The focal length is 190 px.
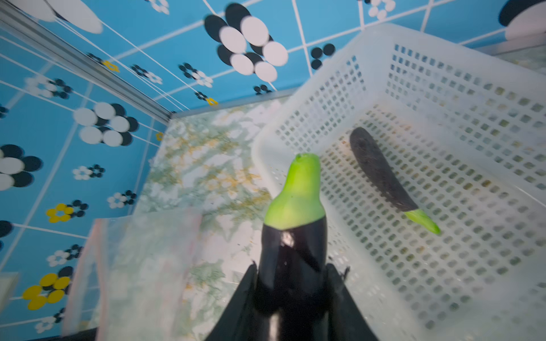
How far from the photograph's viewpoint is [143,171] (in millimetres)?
649

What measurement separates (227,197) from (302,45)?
0.33 meters

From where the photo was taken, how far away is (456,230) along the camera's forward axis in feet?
0.78

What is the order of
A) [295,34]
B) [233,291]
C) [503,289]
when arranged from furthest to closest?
[295,34] → [233,291] → [503,289]

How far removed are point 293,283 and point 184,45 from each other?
520mm

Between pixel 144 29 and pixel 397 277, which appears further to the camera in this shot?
pixel 144 29

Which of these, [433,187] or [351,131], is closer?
[433,187]

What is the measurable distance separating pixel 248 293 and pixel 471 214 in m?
0.30

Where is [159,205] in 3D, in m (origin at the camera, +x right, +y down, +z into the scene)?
(-0.327, 0.095, 0.501)

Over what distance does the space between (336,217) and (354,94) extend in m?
0.20

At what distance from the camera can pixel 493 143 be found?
8.97 inches

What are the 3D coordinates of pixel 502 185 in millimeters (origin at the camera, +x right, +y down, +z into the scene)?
(268, 22, 233)

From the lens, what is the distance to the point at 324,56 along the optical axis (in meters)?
0.39

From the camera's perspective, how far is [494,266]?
0.21m

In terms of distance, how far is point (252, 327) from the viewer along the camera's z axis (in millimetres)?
73

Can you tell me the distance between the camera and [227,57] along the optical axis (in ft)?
1.44

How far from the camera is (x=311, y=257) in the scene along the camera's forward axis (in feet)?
0.25

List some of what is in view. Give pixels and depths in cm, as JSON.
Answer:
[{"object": "basket", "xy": [307, 88], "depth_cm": 29.3}, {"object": "eggplant", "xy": [293, 245], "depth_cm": 7.4}]
